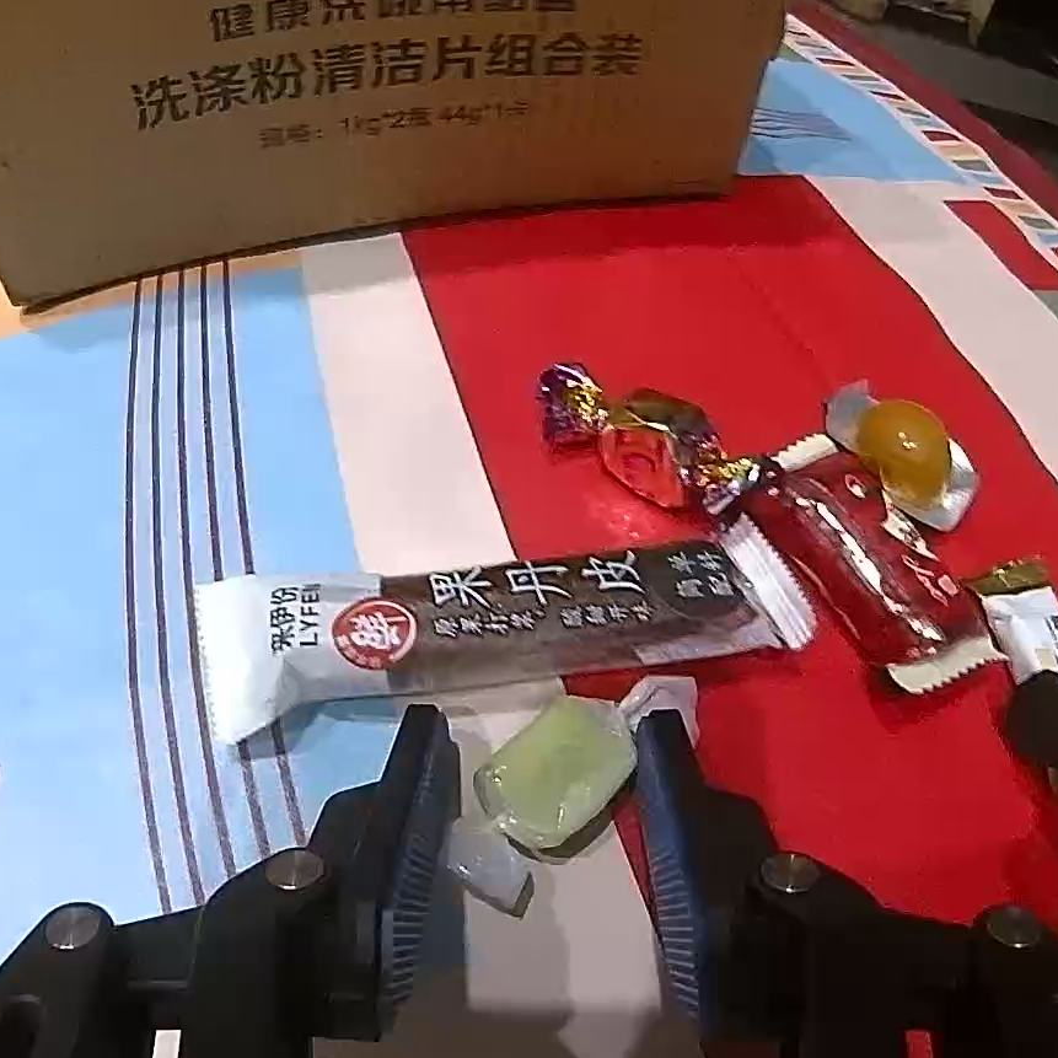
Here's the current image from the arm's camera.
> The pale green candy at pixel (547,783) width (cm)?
Approximately 1.9cm.
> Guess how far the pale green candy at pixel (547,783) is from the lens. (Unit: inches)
4.6in or so.
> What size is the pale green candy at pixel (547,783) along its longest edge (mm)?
It's about 28mm long.
